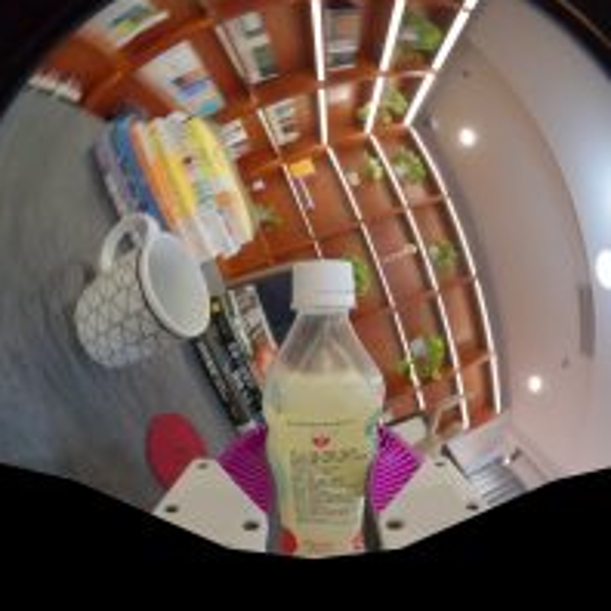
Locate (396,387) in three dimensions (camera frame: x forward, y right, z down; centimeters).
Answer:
(248.5, 89.9, 80.9)

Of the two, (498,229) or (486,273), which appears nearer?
(498,229)

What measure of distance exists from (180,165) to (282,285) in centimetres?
75.5

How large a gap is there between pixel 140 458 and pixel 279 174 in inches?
106.26

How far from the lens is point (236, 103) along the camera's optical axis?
134.6cm

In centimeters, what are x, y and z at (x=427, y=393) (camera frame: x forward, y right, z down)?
(254.0, 128.5, 92.7)

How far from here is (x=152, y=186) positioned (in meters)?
0.26

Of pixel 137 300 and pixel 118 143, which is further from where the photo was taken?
pixel 118 143

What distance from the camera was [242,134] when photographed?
1.81 metres

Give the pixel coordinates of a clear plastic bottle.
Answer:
(325, 402)

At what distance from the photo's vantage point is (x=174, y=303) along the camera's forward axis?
0.652 ft

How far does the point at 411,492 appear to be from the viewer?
2.73 inches

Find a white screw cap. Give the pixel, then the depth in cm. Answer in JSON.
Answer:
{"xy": [328, 282], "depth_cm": 10.6}

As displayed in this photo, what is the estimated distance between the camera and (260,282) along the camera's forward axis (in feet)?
3.32

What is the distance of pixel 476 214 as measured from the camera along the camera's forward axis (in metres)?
2.04

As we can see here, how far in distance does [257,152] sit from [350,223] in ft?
3.78

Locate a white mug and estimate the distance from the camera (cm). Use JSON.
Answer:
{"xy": [140, 291], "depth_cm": 13.9}

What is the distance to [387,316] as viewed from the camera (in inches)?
96.86

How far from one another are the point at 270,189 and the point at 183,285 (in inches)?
100.38

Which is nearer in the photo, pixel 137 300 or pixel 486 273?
pixel 137 300
